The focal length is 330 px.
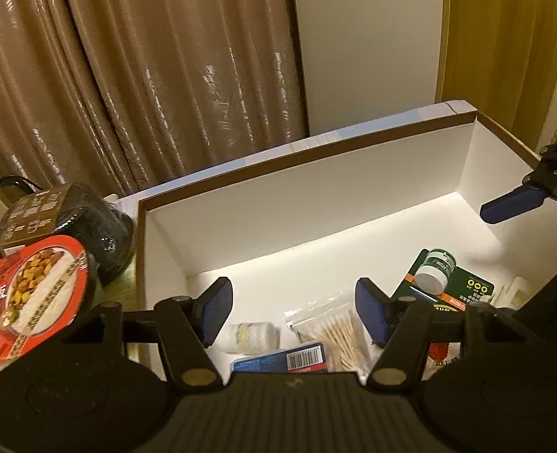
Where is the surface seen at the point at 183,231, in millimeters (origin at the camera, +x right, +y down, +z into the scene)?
(-86, 6, 287)

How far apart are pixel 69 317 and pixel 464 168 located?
1.388 feet

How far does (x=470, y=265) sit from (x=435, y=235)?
0.05 metres

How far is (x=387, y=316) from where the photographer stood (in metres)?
0.10

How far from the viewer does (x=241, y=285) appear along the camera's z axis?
12.74 inches

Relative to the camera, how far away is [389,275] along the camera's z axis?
305mm

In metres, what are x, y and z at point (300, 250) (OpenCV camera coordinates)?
(0.023, 0.025, 0.340)

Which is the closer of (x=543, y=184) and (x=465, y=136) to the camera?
(x=543, y=184)

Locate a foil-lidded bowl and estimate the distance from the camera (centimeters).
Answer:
[26, 297], 22.6 centimeters

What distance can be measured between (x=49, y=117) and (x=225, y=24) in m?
0.80

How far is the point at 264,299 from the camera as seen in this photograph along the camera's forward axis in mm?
310

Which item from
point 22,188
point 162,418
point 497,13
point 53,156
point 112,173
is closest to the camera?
point 162,418

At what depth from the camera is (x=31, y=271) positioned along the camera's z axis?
0.25m

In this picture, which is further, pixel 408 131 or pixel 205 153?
pixel 205 153

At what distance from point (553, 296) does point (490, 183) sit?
0.23m

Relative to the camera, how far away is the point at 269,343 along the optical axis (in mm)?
255

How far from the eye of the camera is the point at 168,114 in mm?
1229

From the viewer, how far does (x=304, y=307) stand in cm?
29.5
